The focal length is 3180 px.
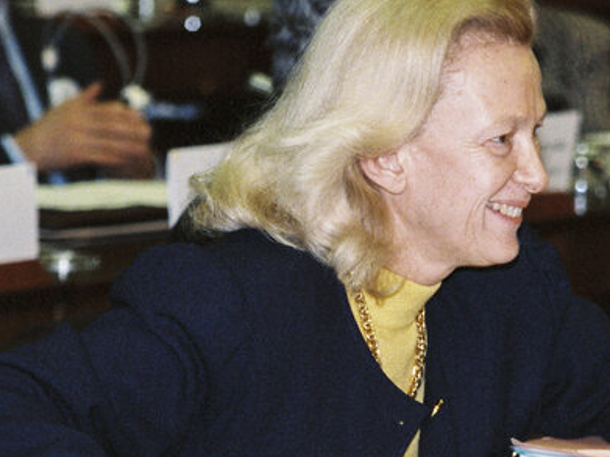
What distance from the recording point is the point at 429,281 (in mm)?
3272

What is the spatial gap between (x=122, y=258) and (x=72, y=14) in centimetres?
286

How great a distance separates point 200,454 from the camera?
3.15 meters

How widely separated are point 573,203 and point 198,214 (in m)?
2.79

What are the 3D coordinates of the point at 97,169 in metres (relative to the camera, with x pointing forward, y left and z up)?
(6.82, 0.44, 0.13)

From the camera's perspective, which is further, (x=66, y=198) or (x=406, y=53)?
(x=66, y=198)

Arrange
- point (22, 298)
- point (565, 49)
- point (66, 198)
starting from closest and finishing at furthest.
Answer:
point (22, 298)
point (66, 198)
point (565, 49)

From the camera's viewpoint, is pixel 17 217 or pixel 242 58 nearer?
pixel 17 217

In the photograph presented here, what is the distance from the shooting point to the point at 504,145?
3.17 meters

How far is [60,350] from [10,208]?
6.21ft

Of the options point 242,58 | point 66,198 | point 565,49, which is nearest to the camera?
point 66,198

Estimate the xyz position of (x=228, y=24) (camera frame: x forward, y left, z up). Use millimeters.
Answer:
(9123, 219, 585)

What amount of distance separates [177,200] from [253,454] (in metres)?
1.80

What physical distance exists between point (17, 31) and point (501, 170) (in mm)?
3776

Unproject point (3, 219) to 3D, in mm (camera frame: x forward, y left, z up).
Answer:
(4814, 454, 14)

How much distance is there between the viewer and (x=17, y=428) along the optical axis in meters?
2.82

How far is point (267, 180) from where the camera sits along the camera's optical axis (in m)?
3.23

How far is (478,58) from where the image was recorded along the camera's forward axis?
10.3 feet

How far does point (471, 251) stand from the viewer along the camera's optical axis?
3195 millimetres

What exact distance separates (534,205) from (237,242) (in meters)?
2.72

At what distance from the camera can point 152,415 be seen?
9.85ft

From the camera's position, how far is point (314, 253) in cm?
321

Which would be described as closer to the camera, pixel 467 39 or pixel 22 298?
pixel 467 39
